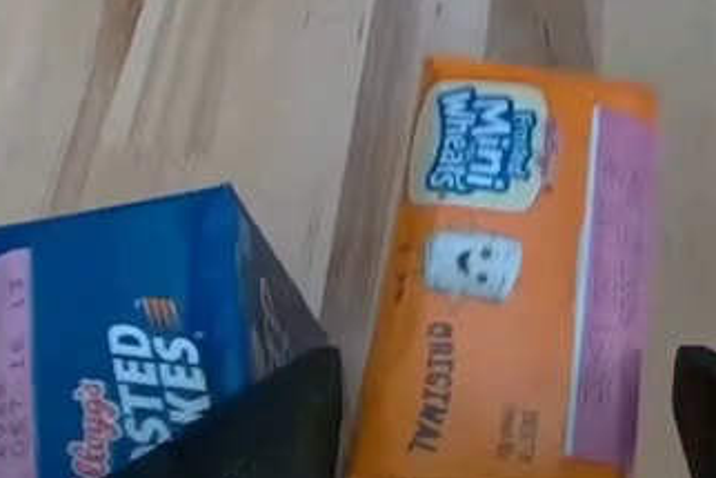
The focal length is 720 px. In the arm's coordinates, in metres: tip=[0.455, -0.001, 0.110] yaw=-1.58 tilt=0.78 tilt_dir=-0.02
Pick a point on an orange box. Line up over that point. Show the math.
Orange box: at (501, 299)
Where the gripper would land: (517, 374)
Gap right in the image ≈ -0.003 m
Gap up in the image ≈ 0.007 m
Image right, in the arm's axes = (cos(yaw), sin(yaw)) = (cos(-1.58), sin(-1.58)) = (-0.009, -1.000)
Image up, in the arm's axes = (-sin(yaw), cos(yaw)) = (1.000, -0.009)
Move = gap right × image right + gap up × image up = -0.003 × (-0.009, -1.000) + 0.007 × (1.000, -0.009) = (0.007, 0.003) m
New position = tip + move = (0.455, -0.001) + (0.007, 0.003) = (0.462, 0.002) m
Length of the move = √(0.007² + 0.003²) = 0.008 m
Lined up before the move (within 0.02 m)? 0.008 < 0.02, so yes
